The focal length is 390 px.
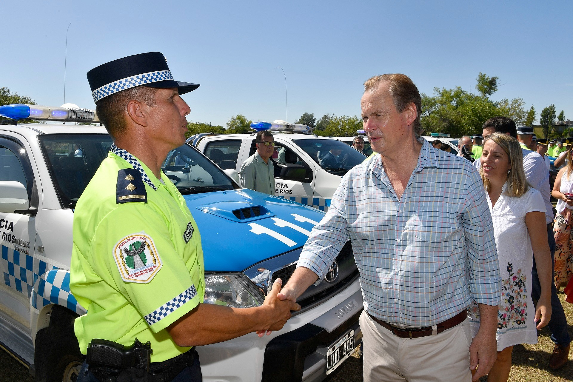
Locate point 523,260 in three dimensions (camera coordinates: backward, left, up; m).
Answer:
(-2.49, -1.50, -0.44)

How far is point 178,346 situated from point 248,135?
5.05m

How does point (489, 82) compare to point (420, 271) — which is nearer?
point (420, 271)

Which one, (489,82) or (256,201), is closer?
(256,201)

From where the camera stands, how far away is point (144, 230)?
114cm

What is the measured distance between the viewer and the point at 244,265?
2121 mm

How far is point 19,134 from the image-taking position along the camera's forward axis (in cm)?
280

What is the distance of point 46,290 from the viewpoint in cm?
224

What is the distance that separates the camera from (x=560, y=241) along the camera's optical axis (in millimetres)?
4676

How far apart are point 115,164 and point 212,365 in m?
1.16

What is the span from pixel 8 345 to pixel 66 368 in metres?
0.88

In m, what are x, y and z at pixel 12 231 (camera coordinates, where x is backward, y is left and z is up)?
(-2.68, 1.86, -0.27)

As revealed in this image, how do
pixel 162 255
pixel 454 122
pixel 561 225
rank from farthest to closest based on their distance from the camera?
pixel 454 122, pixel 561 225, pixel 162 255

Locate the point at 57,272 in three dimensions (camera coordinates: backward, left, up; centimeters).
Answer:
(-221, 128, -46)

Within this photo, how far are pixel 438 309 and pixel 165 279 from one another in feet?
3.75

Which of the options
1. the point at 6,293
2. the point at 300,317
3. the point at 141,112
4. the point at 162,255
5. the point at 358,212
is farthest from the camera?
the point at 6,293

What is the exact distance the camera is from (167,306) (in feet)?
3.72

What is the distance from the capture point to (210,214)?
2.64 m

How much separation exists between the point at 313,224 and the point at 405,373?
49.3 inches

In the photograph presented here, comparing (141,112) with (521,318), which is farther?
(521,318)

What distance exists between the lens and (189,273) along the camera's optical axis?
1.25 m

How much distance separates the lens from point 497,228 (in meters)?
2.55

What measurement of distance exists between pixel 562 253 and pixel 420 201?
4047mm
